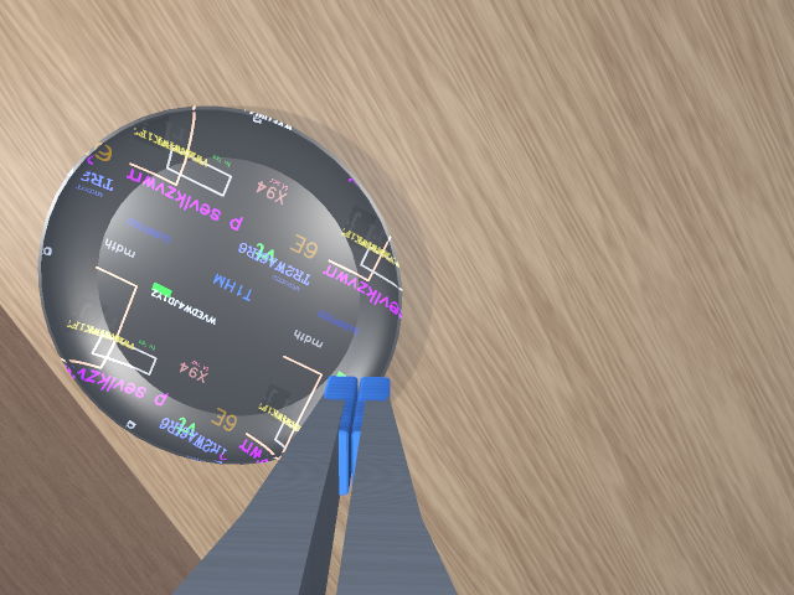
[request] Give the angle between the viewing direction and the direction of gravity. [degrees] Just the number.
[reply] 13
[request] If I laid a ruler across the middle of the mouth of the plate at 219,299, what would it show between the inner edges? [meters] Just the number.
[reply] 0.268
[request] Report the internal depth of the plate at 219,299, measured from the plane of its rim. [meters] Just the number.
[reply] 0.019
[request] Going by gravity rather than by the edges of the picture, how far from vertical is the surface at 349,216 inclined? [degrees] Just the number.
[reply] 67
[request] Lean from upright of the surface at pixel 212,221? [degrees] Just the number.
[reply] 90
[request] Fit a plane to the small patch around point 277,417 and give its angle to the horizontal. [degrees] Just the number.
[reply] 20
